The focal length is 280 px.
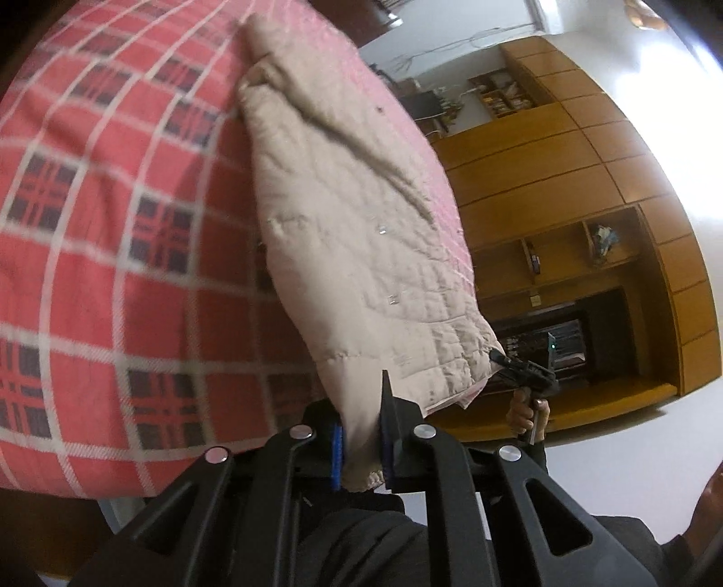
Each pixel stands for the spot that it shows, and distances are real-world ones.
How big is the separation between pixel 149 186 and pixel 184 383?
10.8cm

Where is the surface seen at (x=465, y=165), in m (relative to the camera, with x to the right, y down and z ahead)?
(0.817, -1.110, 1.873)

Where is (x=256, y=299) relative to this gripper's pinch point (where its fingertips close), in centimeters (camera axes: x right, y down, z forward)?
(-6.6, -3.9, 3.7)

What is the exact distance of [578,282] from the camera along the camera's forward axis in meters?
1.673

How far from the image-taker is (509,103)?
209.1cm

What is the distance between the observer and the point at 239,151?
0.171 metres

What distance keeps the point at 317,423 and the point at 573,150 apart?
2.383m

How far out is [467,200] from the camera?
6.017 feet

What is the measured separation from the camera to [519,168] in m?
1.622

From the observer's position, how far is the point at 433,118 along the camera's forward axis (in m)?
2.104

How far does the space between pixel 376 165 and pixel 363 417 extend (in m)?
0.342

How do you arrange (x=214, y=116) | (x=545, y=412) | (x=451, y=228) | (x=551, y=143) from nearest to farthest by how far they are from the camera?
(x=214, y=116)
(x=545, y=412)
(x=451, y=228)
(x=551, y=143)

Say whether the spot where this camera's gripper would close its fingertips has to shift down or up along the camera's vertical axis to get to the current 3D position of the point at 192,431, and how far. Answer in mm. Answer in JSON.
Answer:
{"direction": "down", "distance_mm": 28}

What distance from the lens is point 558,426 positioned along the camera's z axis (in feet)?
4.122

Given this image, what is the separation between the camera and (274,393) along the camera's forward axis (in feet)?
0.540

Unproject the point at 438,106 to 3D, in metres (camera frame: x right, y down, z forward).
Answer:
(0.723, -1.884, 2.041)

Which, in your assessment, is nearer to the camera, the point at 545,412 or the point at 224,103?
the point at 224,103

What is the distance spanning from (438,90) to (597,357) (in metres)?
3.705

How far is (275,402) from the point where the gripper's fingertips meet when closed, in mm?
68

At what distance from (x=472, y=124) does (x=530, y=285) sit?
6.584 feet

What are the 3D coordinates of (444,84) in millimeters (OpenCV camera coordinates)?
(996, -2668, 2417)

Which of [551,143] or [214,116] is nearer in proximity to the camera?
[214,116]

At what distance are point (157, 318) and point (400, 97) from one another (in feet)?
10.010

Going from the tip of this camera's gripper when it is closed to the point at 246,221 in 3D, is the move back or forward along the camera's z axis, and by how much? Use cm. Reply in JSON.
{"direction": "forward", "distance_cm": 4.0}

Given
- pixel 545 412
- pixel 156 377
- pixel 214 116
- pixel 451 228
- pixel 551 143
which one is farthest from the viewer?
pixel 551 143

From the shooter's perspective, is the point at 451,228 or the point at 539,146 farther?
the point at 539,146

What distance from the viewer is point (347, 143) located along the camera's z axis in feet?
0.972
